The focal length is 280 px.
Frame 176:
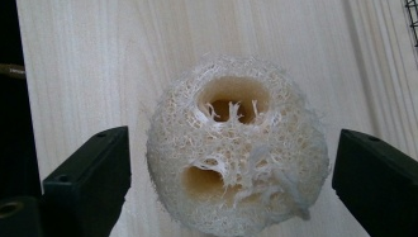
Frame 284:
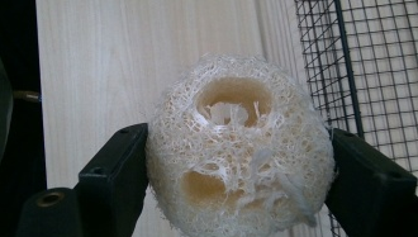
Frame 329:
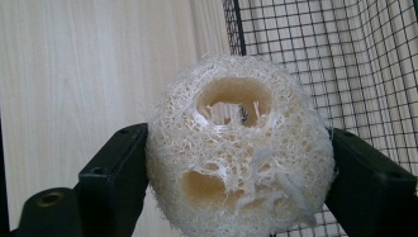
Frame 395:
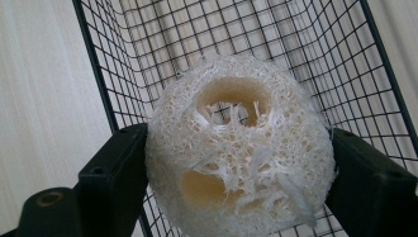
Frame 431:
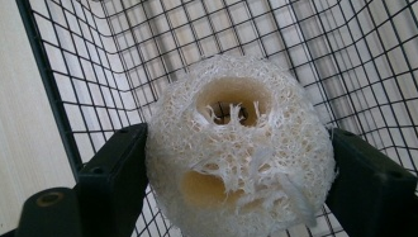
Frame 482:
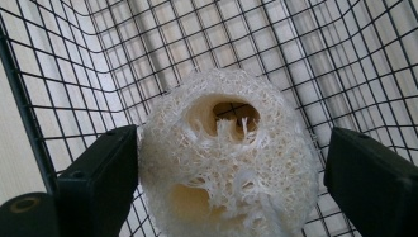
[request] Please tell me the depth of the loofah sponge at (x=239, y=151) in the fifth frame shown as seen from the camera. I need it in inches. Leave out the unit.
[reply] 3.1
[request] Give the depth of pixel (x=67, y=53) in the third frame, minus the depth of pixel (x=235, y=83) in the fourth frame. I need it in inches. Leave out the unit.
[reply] 8.0
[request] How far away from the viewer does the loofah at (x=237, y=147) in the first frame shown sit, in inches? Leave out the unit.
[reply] 3.5
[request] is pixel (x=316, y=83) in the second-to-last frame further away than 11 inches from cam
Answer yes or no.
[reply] No.
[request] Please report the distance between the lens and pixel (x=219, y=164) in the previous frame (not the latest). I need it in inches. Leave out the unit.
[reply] 3.1
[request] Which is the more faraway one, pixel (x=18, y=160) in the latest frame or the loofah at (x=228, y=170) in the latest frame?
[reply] pixel (x=18, y=160) in the latest frame
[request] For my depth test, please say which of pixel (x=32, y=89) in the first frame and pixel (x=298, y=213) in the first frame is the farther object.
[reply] pixel (x=32, y=89) in the first frame
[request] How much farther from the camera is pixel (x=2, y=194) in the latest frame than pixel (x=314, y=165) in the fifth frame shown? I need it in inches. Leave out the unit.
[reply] 4.0
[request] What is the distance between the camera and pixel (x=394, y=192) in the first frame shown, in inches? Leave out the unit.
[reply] 2.8
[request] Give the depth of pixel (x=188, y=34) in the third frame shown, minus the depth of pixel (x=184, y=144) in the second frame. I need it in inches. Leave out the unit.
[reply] 8.4
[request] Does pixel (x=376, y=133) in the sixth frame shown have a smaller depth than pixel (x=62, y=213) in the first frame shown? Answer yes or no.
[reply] No.
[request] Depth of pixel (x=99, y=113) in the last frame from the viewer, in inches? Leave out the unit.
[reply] 6.9
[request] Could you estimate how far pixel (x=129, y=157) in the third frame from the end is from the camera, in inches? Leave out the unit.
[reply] 3.0
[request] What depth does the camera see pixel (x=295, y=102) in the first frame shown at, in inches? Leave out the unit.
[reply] 3.5
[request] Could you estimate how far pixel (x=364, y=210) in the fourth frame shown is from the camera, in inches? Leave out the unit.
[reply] 2.8
